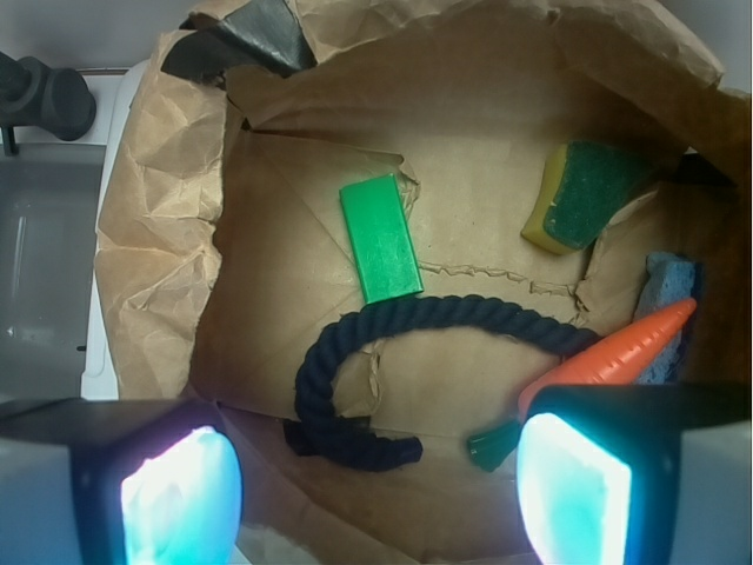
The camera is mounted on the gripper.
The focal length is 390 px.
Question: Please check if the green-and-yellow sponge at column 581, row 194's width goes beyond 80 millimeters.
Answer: No

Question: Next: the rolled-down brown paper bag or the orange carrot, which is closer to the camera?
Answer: The rolled-down brown paper bag

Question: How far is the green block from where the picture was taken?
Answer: About 193 millimeters

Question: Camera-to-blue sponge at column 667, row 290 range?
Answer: About 176 millimeters

